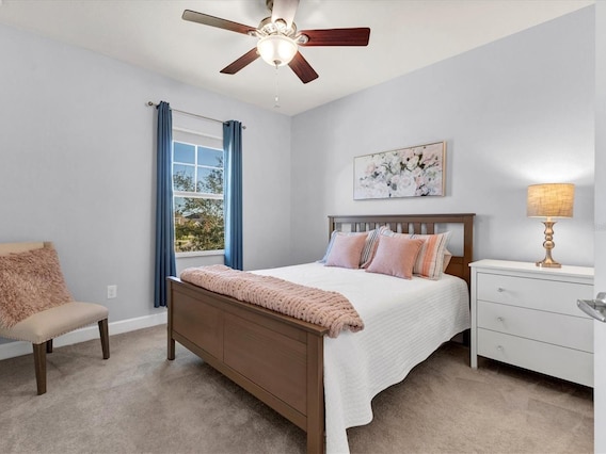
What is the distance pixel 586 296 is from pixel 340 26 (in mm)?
2524

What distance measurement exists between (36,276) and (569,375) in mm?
3731

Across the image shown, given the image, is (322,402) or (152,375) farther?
(152,375)

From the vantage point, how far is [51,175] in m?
2.62

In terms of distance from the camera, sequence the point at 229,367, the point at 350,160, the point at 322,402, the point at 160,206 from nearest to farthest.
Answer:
the point at 322,402
the point at 229,367
the point at 160,206
the point at 350,160

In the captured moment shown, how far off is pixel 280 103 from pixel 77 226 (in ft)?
9.00

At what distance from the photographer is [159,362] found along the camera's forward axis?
7.87 feet

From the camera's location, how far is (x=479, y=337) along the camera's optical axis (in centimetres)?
244

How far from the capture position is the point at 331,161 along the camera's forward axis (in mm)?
4072

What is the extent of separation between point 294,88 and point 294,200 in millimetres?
1532

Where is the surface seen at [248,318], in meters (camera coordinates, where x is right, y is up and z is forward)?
(-0.32, -0.52, 1.78)

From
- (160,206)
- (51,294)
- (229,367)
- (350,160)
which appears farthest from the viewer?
(350,160)

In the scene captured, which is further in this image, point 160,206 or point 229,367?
point 160,206

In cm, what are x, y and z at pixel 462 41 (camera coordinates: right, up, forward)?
(136, 159, 274)

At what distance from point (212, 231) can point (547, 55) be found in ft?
11.8

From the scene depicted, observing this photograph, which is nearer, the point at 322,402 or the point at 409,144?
the point at 322,402

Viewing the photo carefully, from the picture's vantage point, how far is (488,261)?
2.65 m

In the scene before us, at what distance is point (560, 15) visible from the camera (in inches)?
96.2

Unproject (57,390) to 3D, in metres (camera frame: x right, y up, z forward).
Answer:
(-1.60, -1.06, 1.95)

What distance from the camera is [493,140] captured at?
280 centimetres

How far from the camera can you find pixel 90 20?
238cm

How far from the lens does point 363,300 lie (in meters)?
1.87

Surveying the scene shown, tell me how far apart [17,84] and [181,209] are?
1744 mm
